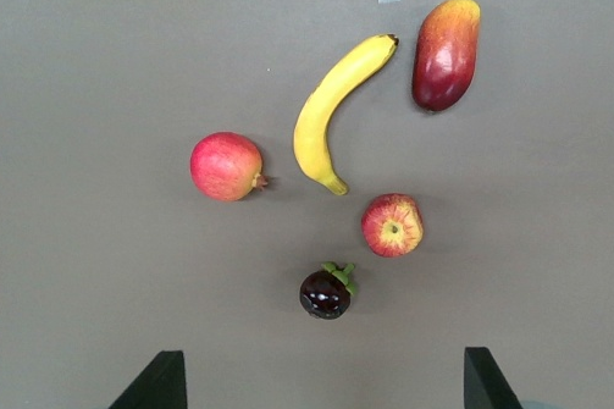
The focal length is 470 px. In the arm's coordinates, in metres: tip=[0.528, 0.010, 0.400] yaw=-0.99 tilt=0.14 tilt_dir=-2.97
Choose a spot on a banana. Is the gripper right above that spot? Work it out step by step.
Banana: pixel (374, 53)
Where the gripper would land: (368, 159)
Gap right in the image ~ 0.010 m
Gap up in the image ~ 0.120 m
Image right, in the arm's axes = (cos(yaw), sin(yaw)) = (cos(-0.99), sin(-0.99)) = (0.549, -0.836)
Image up, in the arm's axes = (-sin(yaw), cos(yaw)) = (0.836, 0.549)
Move = gap right * image right + gap up * image up = 0.010 * (0.549, -0.836) + 0.120 * (0.836, 0.549) = (0.106, 0.058) m
Target = tip + move = (0.528, 0.010) + (0.106, 0.058) = (0.634, 0.068) m
Length of the move = sqrt(0.106**2 + 0.058**2) = 0.121 m
Lined up (within 0.02 m)? 0.121 >= 0.02, so no
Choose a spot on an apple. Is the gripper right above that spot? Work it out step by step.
Apple: pixel (393, 230)
Where the gripper would land: (368, 159)
Gap right in the image ~ 0.029 m
Gap up in the image ~ -0.068 m
Image right, in the arm's axes = (cos(yaw), sin(yaw)) = (cos(-0.99), sin(-0.99)) = (0.549, -0.836)
Image up, in the arm's axes = (-sin(yaw), cos(yaw)) = (0.836, 0.549)
Move = gap right * image right + gap up * image up = 0.029 * (0.549, -0.836) + (-0.068) * (0.836, 0.549) = (-0.041, -0.062) m
Target = tip + move = (0.528, 0.010) + (-0.041, -0.062) = (0.487, -0.052) m
Length of the move = sqrt((-0.041)**2 + (-0.062)**2) = 0.074 m
Lined up (within 0.02 m)? 0.074 >= 0.02, so no
